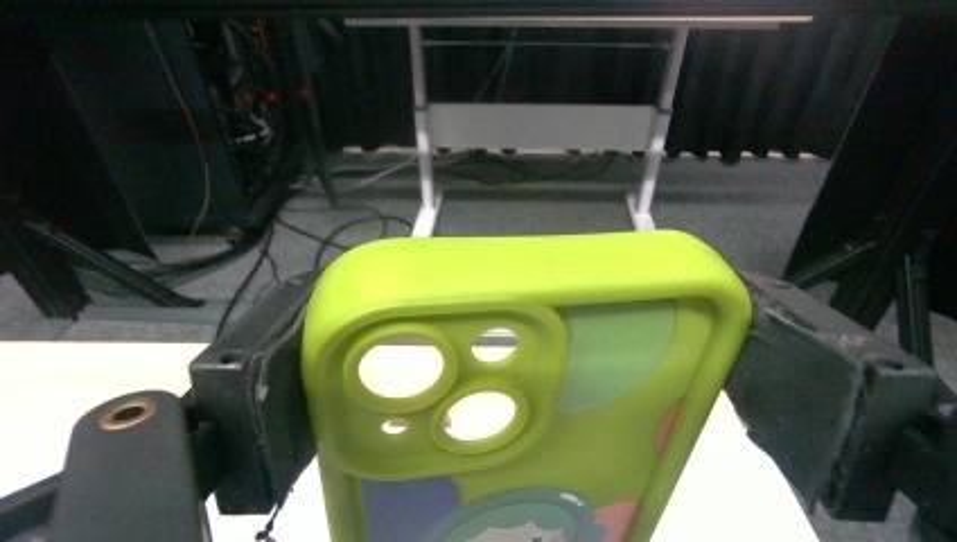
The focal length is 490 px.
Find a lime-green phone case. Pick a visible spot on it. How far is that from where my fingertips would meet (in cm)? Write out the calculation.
Where the fingertips would meet: pixel (516, 298), depth ~ 11.2 cm
Lime-green phone case: pixel (515, 441), depth ~ 8.4 cm
Ahead = object depth - fingertip depth = 8.4 - 11.2 = -2.8 cm
Right of the fingertips ~ -0.2 cm
Down from the fingertips ~ 2.3 cm
Straight-line distance = sqrt(ahead**2 + right**2 + down**2) = sqrt((-2.8)**2 + (-0.2)**2 + 2.3**2) = 3.6 cm
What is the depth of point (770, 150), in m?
2.105
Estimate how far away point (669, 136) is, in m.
2.071
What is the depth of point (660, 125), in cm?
149.7
